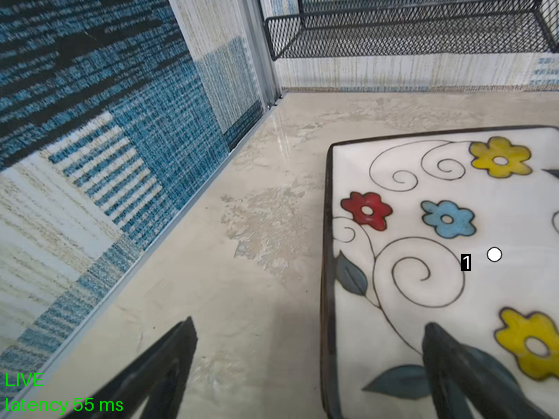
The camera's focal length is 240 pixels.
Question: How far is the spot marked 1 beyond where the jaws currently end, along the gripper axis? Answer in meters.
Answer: 0.057 metres.

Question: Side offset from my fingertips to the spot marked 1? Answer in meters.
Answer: 0.117 metres right.

